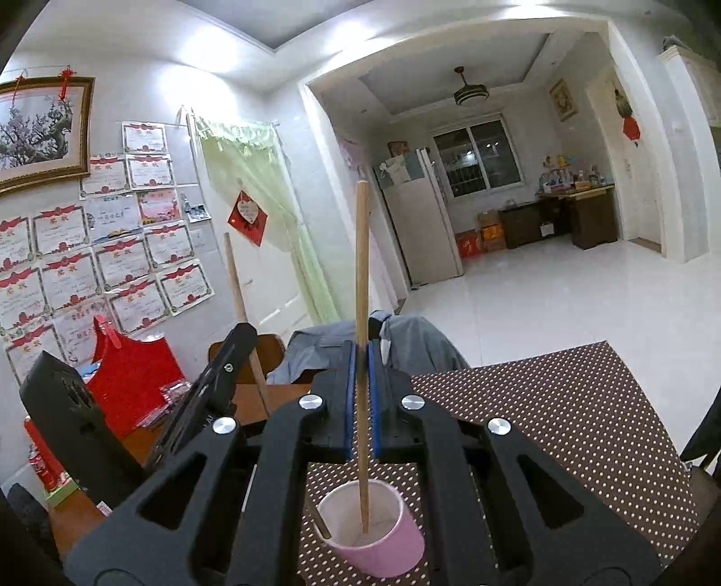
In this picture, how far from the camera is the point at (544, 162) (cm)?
328.3cm
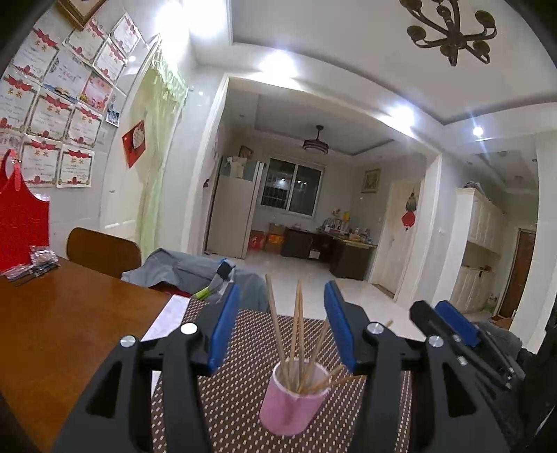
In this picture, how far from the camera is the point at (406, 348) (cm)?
6.0cm
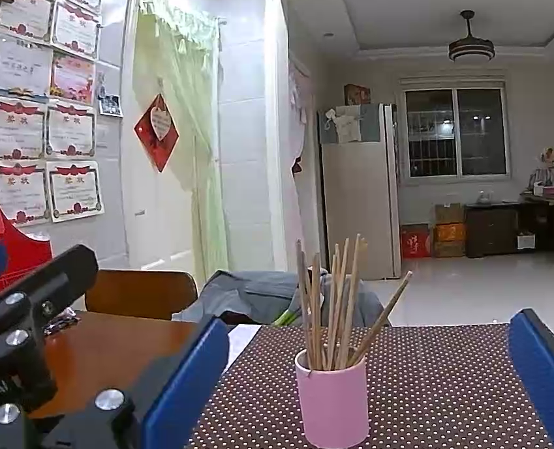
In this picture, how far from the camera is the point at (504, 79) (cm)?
397.3cm
